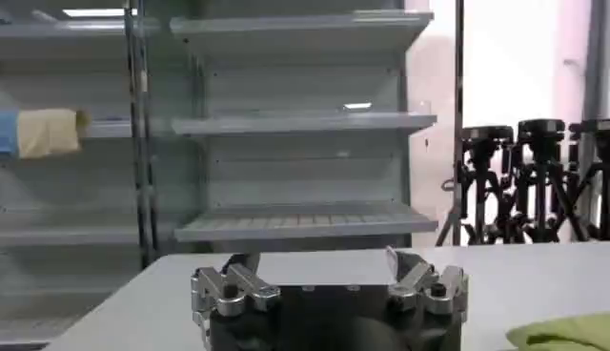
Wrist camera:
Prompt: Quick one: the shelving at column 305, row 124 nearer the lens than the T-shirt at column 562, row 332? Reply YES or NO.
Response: NO

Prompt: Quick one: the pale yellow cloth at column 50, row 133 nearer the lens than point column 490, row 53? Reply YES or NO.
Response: YES

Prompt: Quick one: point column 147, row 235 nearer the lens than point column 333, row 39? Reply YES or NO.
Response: YES

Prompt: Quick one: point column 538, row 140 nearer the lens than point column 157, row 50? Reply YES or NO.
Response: NO

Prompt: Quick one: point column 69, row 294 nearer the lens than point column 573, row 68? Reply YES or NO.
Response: YES

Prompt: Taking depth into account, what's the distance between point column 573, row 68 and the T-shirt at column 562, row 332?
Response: approximately 193.4 cm

